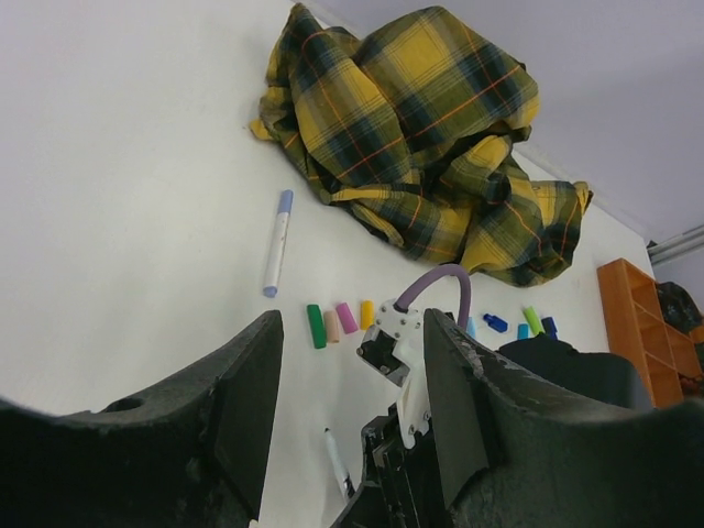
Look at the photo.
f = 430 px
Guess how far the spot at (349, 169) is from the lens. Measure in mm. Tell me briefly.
The spot at (349, 169) lies at roughly 454 millimetres from the camera.
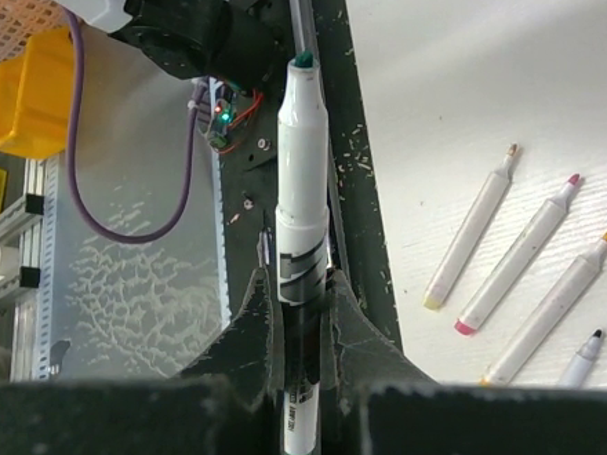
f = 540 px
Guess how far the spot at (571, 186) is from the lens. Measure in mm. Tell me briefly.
The spot at (571, 186) lies at roughly 291 millimetres from the camera.
